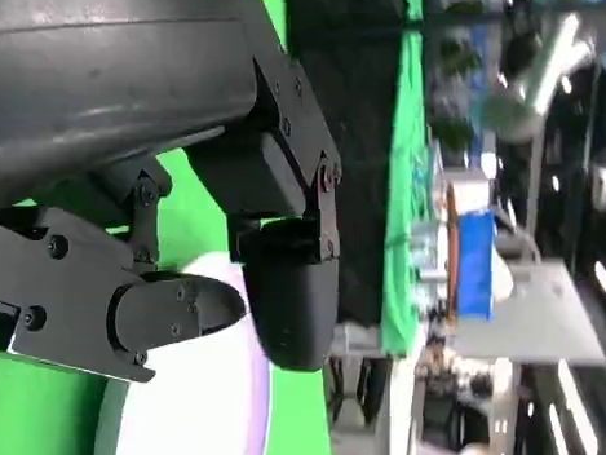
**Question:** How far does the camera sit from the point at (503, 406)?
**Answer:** about 552.5 cm

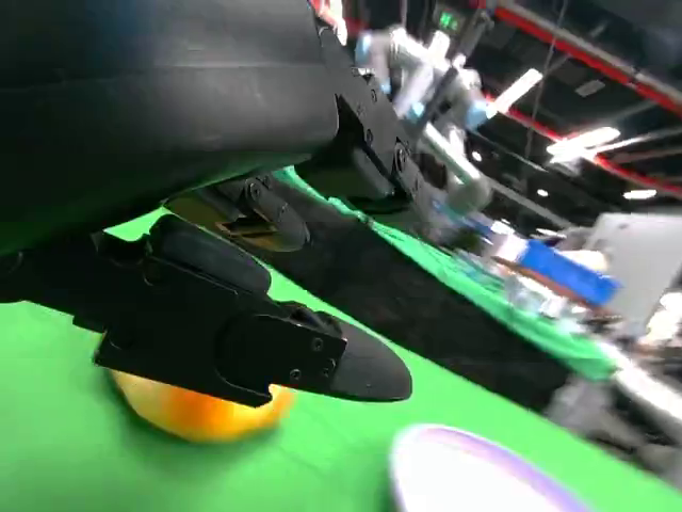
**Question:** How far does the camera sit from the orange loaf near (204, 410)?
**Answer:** about 20.2 cm

